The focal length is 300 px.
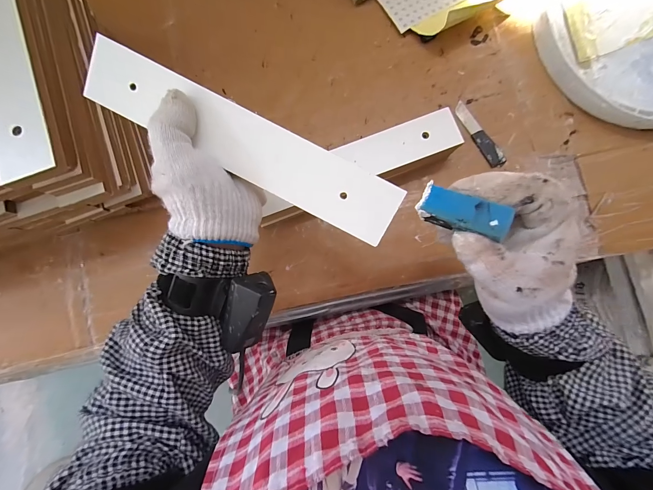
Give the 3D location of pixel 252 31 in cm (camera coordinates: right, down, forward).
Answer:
(-11.0, -31.9, 44.9)

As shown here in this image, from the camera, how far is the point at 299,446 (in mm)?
168

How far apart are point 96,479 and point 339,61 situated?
1.694ft

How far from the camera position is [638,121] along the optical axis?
0.397m

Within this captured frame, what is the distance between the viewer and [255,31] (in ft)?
1.474

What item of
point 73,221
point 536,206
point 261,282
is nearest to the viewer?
point 536,206

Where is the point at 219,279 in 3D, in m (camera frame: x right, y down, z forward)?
(-0.088, 0.028, 0.247)

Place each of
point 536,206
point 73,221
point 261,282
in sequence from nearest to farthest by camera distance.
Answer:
point 536,206, point 261,282, point 73,221

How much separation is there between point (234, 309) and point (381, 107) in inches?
13.58

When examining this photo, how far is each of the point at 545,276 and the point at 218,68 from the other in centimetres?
47.9

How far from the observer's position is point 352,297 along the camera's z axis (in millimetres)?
415

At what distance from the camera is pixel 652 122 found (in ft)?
1.288

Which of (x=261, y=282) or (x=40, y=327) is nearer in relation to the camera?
(x=261, y=282)

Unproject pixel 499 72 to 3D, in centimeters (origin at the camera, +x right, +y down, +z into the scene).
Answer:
(24.7, -24.6, 42.9)

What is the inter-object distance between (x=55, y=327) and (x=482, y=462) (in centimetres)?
52.1

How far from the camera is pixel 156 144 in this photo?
21.8 cm

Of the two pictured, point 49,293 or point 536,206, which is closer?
point 536,206

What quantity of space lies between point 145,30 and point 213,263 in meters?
0.425

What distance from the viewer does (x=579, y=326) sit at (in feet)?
0.799

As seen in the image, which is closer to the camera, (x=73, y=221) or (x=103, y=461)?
(x=103, y=461)

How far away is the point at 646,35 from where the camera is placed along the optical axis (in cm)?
41.2

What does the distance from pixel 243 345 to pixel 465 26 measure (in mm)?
522

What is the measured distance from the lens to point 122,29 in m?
0.438
